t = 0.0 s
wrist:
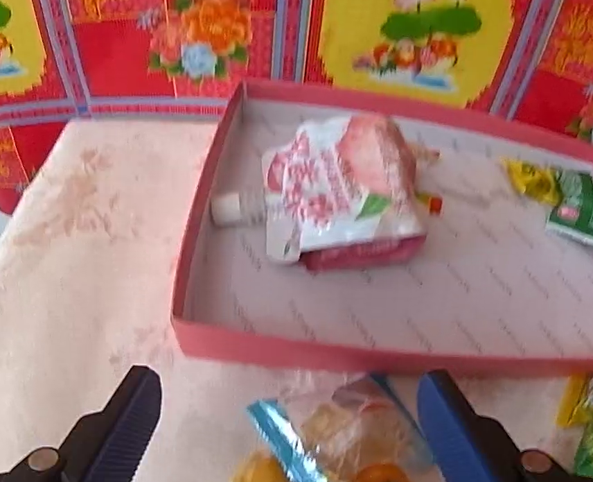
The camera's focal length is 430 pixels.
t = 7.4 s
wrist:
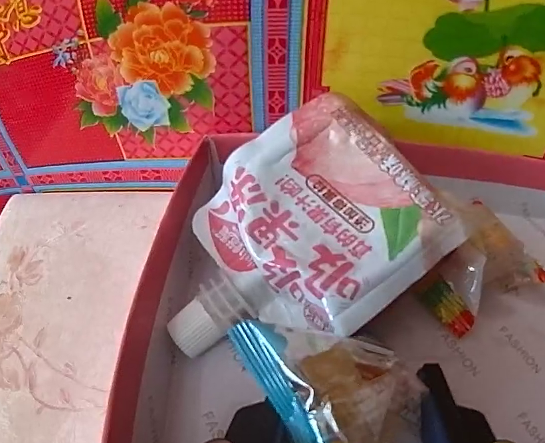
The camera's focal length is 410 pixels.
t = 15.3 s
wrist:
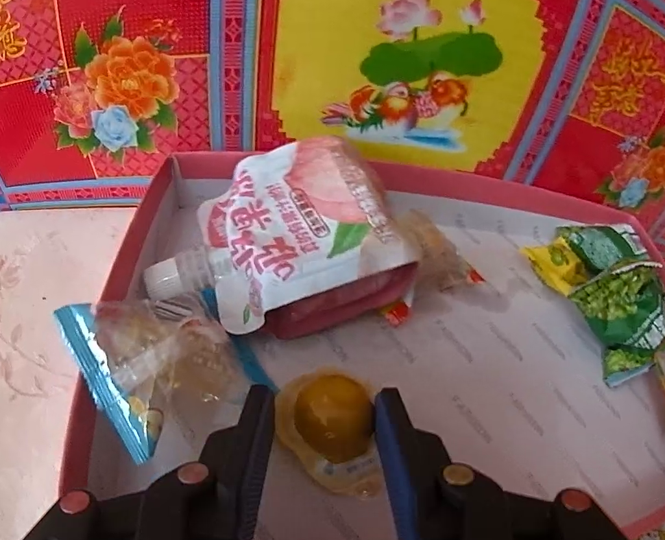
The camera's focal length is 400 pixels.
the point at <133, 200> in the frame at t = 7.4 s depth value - 0.187 m.
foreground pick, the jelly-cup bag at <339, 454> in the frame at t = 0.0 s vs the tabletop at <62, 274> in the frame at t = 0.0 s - The jelly-cup bag.
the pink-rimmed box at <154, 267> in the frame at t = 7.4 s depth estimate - 0.125 m.
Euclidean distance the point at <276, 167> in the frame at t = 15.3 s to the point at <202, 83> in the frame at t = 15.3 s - 0.049 m.
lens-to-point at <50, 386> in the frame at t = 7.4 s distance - 0.127 m.
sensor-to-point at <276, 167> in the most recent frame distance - 0.154 m.
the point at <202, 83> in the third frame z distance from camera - 0.145 m.
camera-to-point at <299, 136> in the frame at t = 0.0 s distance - 0.208 m.
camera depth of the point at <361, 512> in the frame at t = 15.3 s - 0.109 m.
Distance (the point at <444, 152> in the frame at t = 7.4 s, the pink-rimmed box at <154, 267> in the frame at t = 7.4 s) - 0.121 m.
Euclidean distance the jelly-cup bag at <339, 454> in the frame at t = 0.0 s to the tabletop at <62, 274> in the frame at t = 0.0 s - 0.153 m.
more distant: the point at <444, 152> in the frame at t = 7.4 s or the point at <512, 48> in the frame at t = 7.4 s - The point at <444, 152> in the frame at t = 7.4 s.
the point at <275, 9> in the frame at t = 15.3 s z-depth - 0.125 m.
